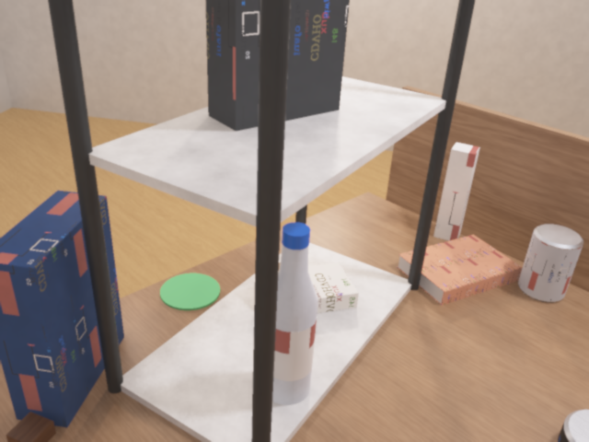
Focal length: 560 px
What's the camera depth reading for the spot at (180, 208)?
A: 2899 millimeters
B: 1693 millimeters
A
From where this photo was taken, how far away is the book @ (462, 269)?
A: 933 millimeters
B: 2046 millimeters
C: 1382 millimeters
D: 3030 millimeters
A
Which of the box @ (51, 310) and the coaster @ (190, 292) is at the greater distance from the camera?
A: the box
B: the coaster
B
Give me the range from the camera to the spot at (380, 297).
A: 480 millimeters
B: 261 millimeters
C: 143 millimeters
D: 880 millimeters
D
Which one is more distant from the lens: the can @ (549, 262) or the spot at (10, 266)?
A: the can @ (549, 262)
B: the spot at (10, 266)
A
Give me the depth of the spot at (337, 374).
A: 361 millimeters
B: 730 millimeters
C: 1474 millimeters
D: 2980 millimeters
B
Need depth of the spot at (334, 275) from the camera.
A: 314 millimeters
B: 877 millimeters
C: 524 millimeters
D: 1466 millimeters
B
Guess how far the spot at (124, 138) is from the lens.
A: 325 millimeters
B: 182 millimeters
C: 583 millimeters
C
